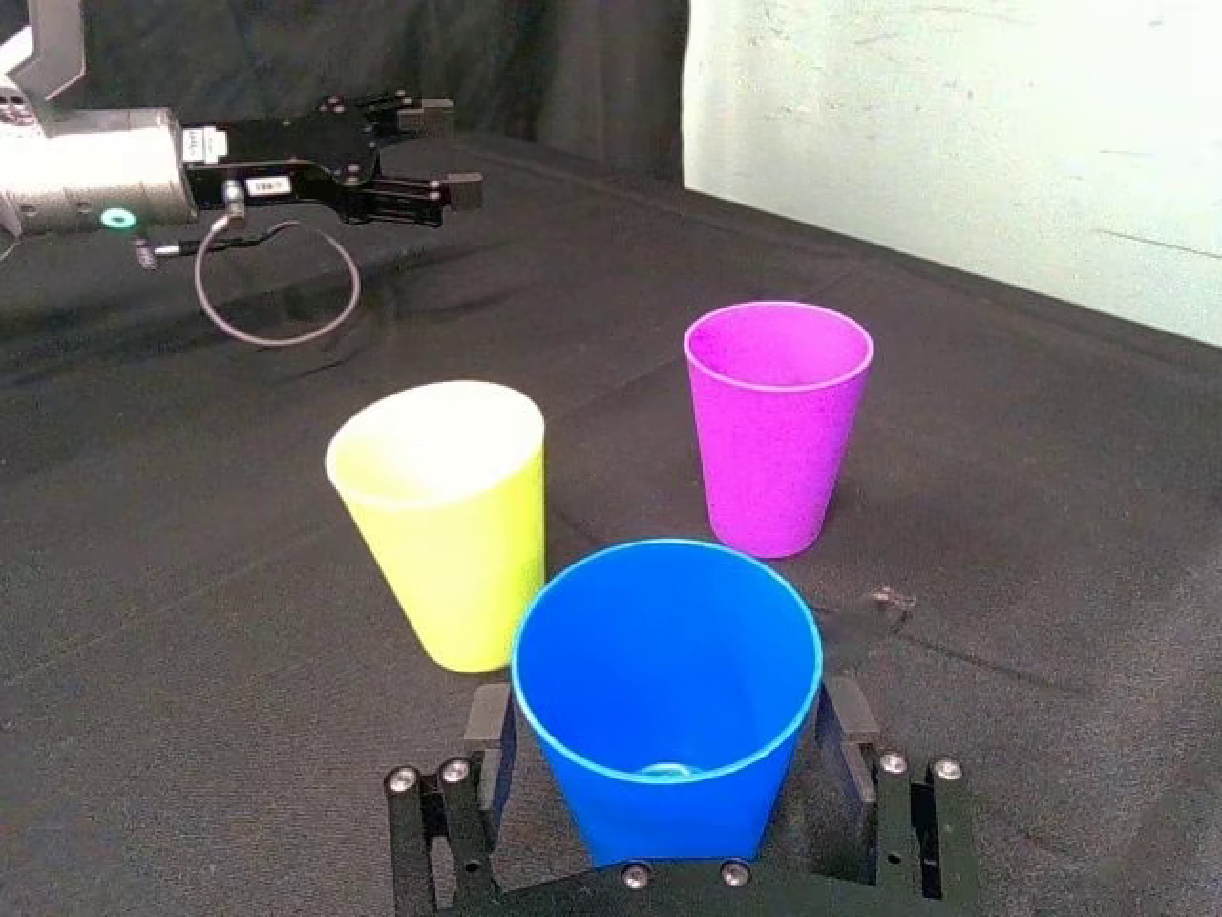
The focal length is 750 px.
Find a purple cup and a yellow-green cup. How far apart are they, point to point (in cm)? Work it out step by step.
Purple cup: pixel (778, 423), depth ≈ 24.0 cm
Yellow-green cup: pixel (443, 520), depth ≈ 20.0 cm
Difference across the image ≈ 10.1 cm
Depth difference = 24.0 - 20.0 = 4.0 cm
Distance = √(difference across the image² + depth difference²) = √(10.1² + 4.0²) = 10.9 cm
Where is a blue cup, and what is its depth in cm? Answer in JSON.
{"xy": [667, 639], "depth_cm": 18.6}
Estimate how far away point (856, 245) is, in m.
0.532
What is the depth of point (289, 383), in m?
0.422
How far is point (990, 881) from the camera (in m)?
0.191
